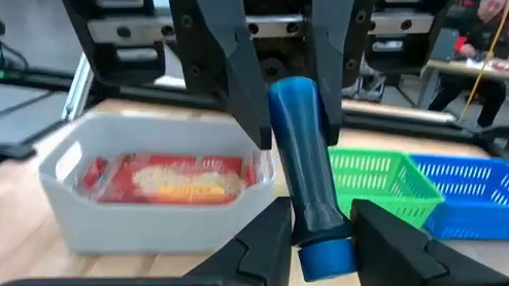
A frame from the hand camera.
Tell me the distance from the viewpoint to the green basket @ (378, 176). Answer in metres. 0.437 m
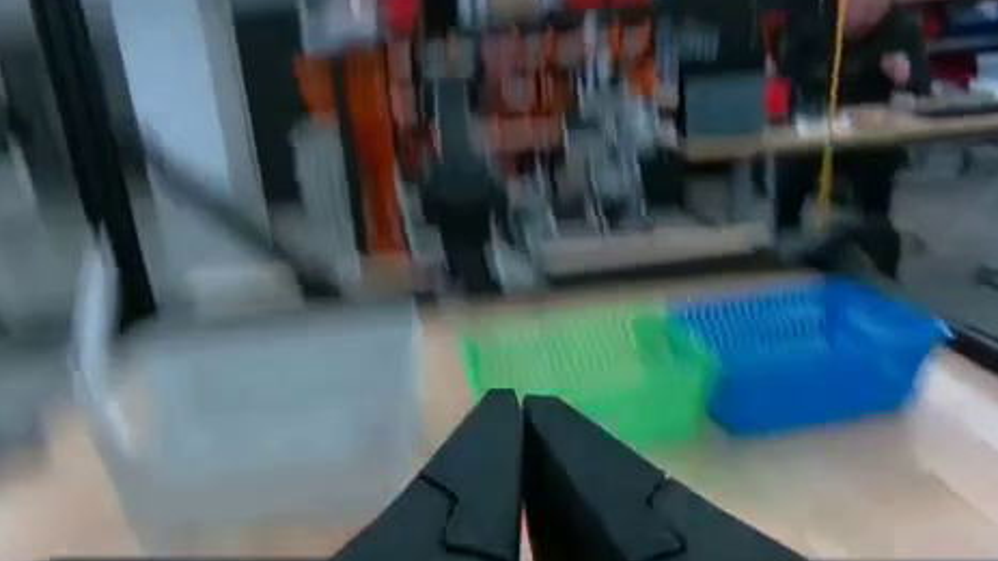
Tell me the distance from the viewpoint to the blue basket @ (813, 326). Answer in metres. 0.538 m
